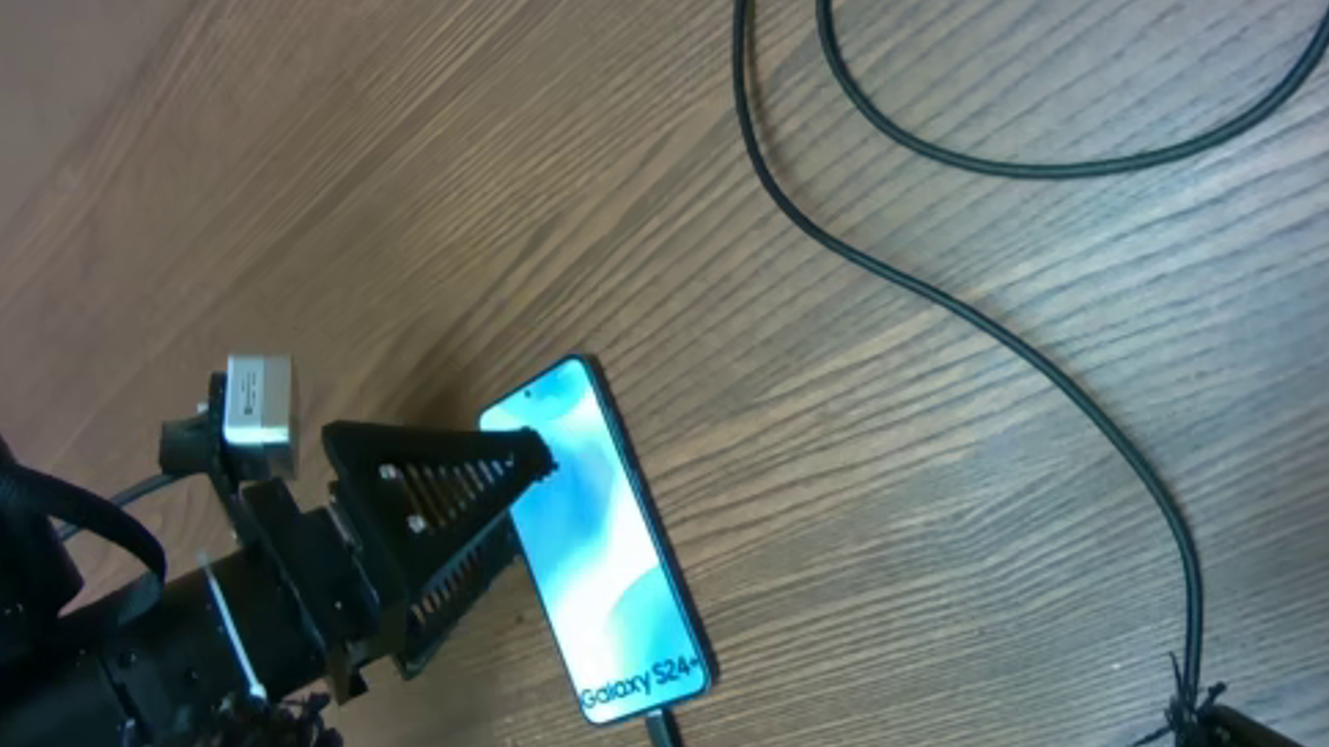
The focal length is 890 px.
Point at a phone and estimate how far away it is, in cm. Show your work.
Location: (605, 572)
Endpoints: (534, 381), (654, 705)
Size in the image = sqrt((654 - 534)^2 + (705 - 381)^2) = 346 px
Actual size ≈ 15.6 cm
Depth = focal length * actual size / size in the image = 890 * 15.6 / 346 = 40.1 cm
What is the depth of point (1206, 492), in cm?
29.2
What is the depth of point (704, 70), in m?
0.370
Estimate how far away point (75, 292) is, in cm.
61.5
